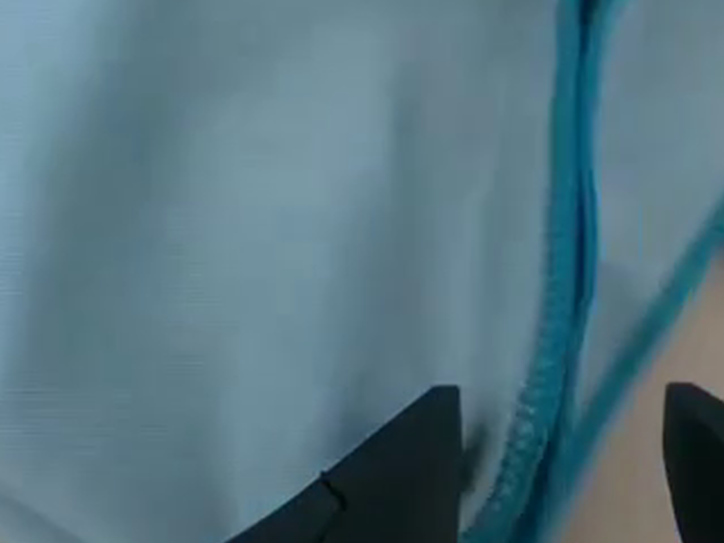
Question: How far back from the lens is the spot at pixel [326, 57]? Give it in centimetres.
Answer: 14.7

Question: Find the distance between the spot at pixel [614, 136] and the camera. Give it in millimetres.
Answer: 155

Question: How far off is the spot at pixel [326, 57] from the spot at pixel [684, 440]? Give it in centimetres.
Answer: 9.8

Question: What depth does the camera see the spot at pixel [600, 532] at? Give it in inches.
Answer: 5.3

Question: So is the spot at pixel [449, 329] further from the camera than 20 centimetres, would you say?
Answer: no

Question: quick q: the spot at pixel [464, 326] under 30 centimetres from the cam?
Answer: yes

